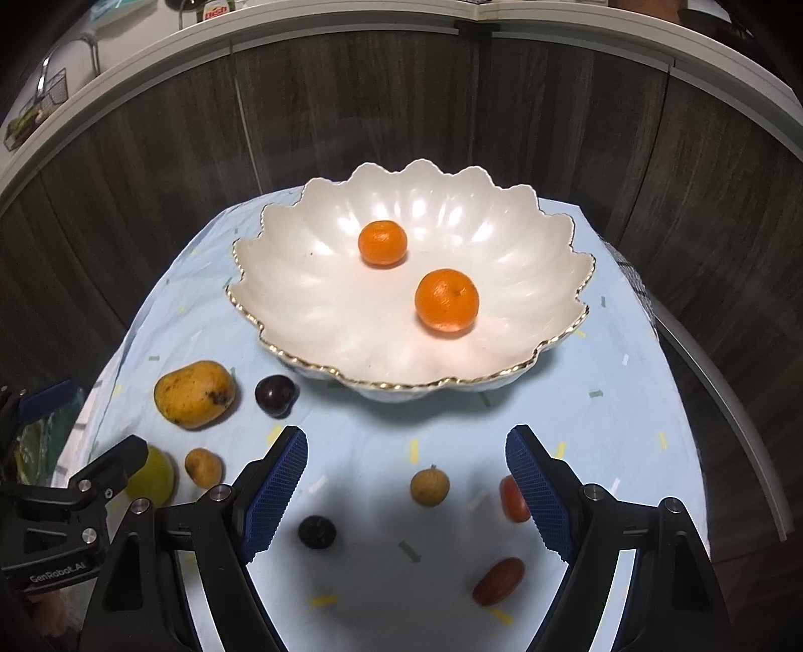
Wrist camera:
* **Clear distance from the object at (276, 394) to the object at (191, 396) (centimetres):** 2
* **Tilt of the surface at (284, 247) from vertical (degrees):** 28
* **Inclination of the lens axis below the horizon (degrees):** 48
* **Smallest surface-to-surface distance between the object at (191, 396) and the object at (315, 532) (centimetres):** 9
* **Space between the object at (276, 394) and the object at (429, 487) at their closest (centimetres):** 9
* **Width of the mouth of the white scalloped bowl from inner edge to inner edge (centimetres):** 27
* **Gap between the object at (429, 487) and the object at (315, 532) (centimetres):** 5
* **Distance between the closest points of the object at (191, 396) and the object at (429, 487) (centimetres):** 13
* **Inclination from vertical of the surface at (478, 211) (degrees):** 41
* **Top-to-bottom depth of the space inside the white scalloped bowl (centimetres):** 6
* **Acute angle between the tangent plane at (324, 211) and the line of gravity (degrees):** 34
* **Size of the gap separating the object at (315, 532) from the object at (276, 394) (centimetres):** 7
